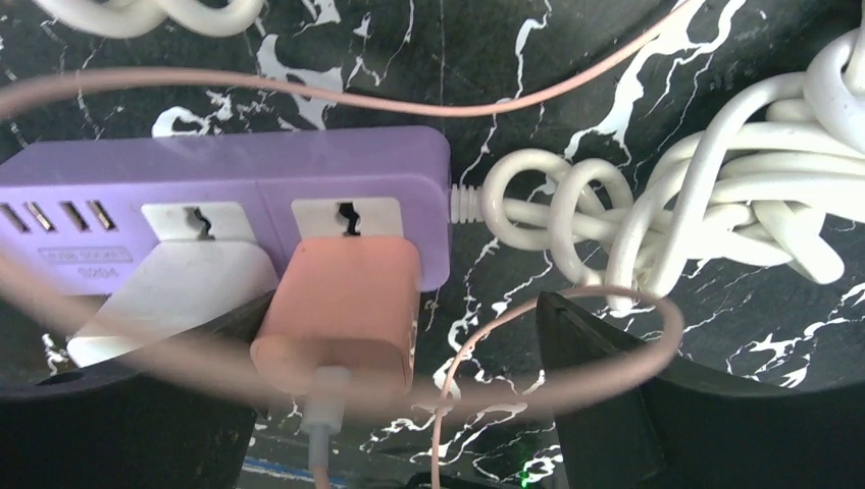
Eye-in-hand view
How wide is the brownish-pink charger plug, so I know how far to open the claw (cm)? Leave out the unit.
3.9
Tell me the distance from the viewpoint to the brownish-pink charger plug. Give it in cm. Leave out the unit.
11.2
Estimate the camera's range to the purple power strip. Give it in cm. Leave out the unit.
13.6
